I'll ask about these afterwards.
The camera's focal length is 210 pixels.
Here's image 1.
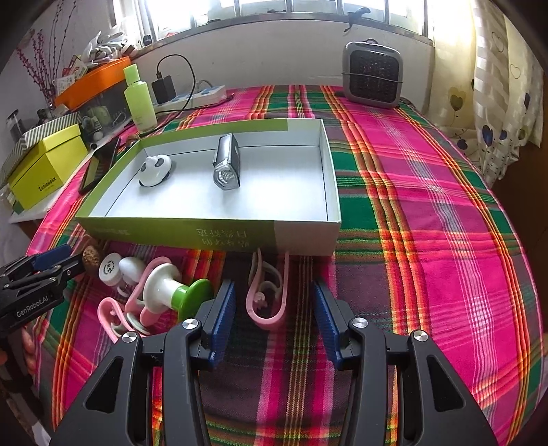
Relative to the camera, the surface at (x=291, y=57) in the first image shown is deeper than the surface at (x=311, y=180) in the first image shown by 9.9 inches.
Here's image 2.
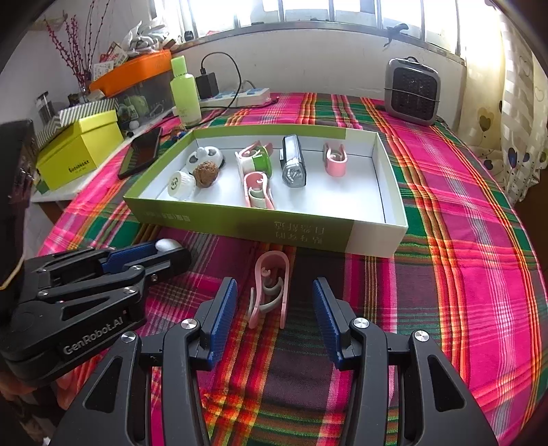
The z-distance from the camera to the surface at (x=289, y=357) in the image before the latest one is 4.0 inches.
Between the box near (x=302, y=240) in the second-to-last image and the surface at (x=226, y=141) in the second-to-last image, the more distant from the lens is the surface at (x=226, y=141) in the second-to-last image.
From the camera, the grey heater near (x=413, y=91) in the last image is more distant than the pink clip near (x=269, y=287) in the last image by 5.6 inches.
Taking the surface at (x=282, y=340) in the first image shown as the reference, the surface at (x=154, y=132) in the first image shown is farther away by 8.9 inches.
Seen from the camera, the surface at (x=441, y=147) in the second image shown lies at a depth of 9.8 inches.
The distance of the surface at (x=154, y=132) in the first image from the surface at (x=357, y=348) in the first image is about 17.4 inches.
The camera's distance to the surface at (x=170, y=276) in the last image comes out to 4.9 inches.
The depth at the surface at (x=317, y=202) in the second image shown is 7.2 inches.
